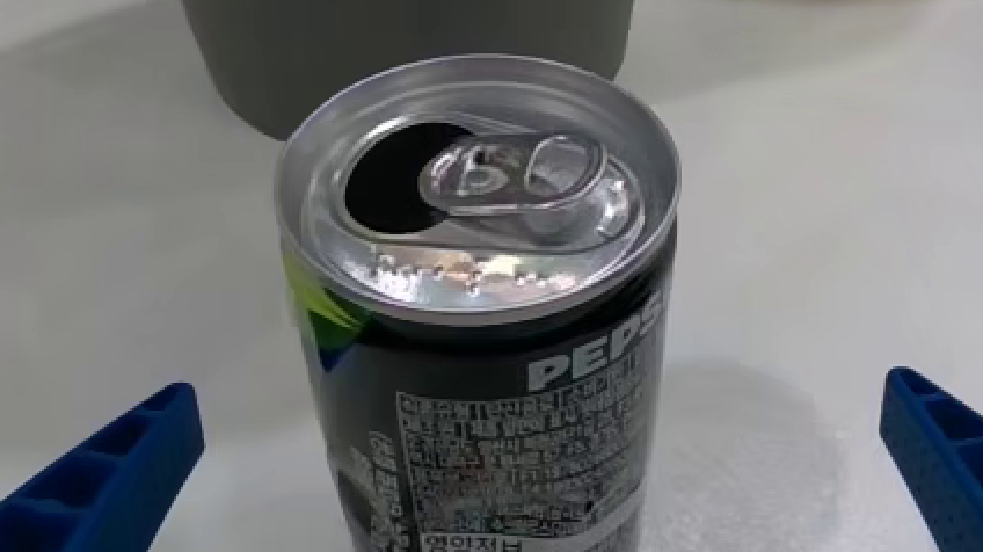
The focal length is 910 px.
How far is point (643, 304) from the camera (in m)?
0.11
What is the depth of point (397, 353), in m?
0.11
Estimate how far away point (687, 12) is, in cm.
36.5
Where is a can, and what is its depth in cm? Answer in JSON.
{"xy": [478, 298], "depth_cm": 10.4}
